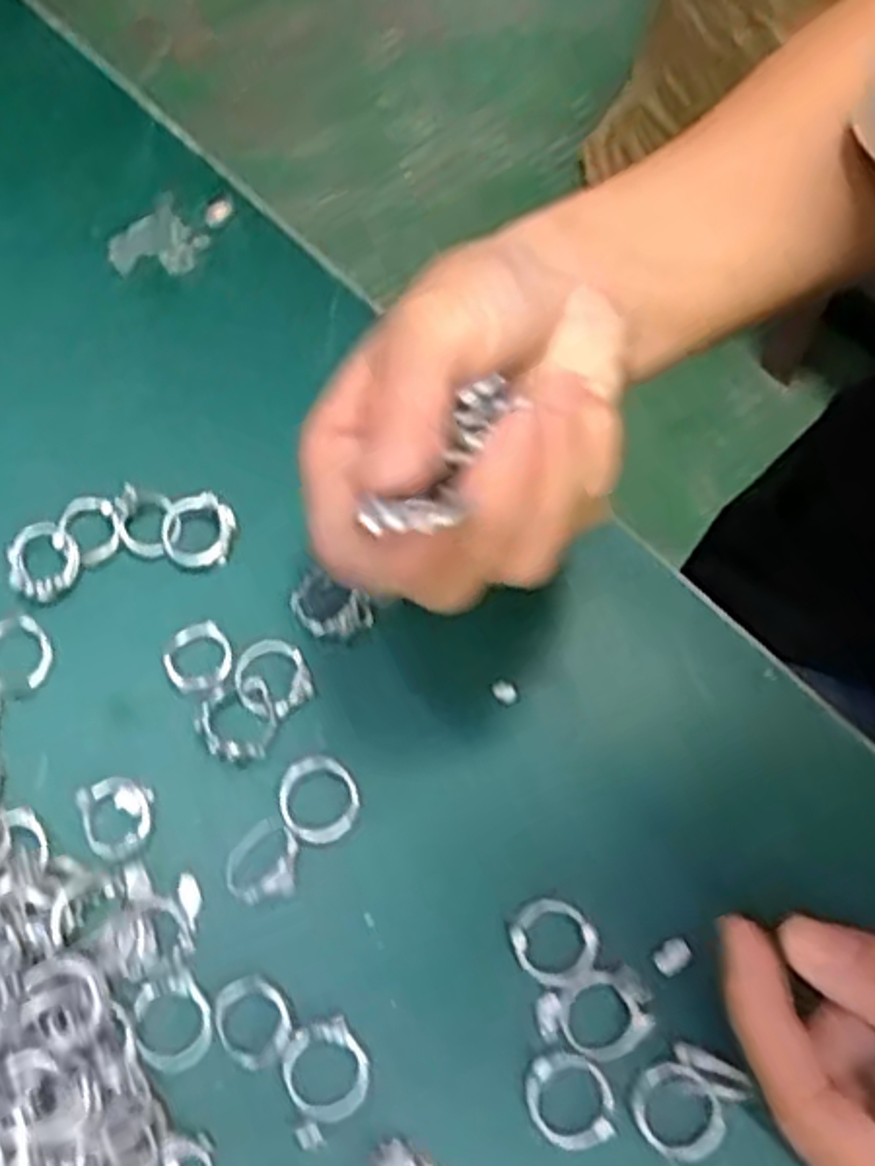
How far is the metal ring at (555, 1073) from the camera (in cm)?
27.1
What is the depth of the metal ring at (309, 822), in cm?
30.3
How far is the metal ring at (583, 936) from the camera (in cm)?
28.5
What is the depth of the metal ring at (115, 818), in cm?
30.8
